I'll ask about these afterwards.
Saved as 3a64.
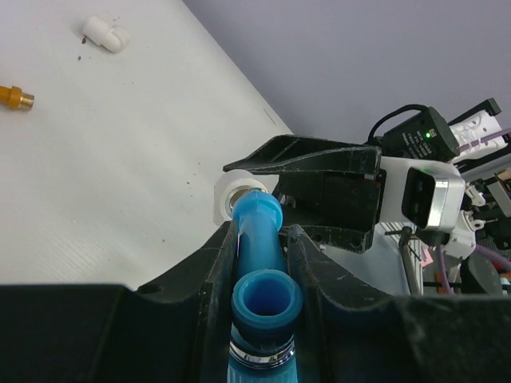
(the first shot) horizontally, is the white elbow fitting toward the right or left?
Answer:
Left
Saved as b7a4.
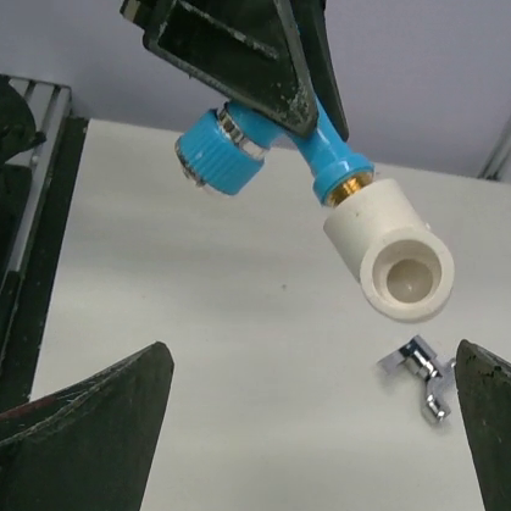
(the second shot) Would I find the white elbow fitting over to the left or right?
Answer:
Right
